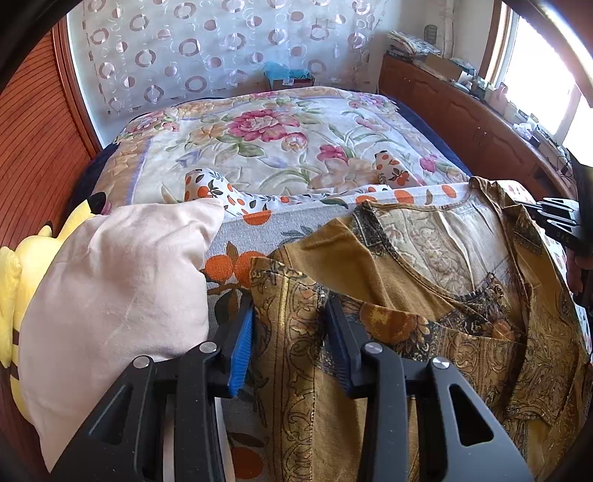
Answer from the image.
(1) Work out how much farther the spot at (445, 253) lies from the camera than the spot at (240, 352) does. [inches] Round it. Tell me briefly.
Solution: Approximately 3 in.
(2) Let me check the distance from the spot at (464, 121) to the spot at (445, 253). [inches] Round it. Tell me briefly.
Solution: About 55 in apart.
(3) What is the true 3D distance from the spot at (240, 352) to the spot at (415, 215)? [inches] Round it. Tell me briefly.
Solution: Estimated: 6 in.
